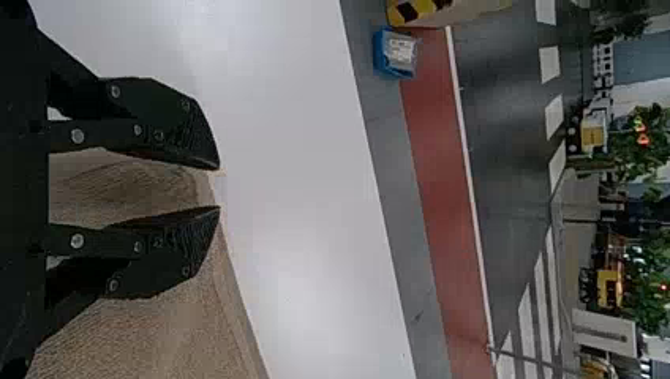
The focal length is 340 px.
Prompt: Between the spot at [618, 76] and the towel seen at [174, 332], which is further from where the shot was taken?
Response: The spot at [618, 76], by depth.

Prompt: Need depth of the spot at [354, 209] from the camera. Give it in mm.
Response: The depth is 365 millimeters.

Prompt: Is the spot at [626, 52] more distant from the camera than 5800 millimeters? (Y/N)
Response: Y.

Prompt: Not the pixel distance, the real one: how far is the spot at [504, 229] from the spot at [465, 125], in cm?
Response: About 147.4 centimeters apart.

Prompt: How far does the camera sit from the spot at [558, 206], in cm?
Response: 578.8 centimeters, roughly.

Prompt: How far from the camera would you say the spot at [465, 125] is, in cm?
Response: 283.3 centimeters from the camera.

